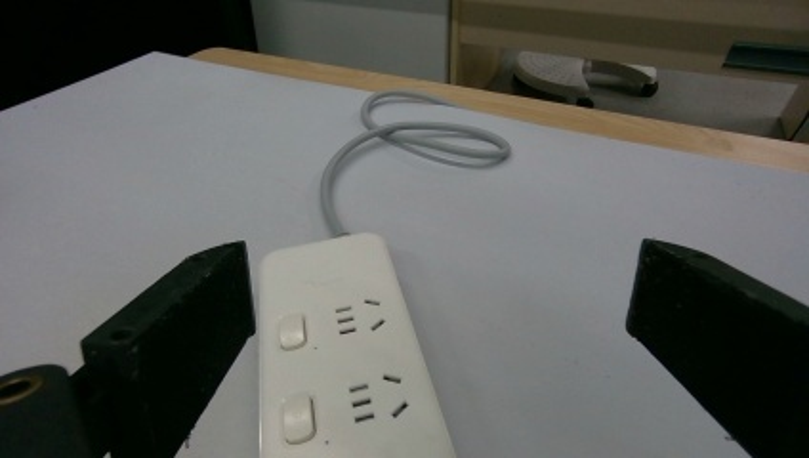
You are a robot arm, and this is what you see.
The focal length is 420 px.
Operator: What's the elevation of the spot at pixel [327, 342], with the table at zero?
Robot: 1 inch.
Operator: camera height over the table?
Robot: 7 inches.
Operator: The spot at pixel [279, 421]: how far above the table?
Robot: 1 inch.
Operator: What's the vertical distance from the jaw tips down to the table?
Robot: 4 inches.
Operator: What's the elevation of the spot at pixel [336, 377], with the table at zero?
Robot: 1 inch.
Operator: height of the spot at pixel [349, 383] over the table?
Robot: 1 inch.
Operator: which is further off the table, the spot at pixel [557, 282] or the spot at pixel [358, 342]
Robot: The spot at pixel [358, 342].
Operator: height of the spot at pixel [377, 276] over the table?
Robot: 1 inch.
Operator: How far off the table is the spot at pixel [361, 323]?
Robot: 1 inch.
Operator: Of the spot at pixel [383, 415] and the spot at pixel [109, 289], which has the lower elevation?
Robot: The spot at pixel [109, 289].
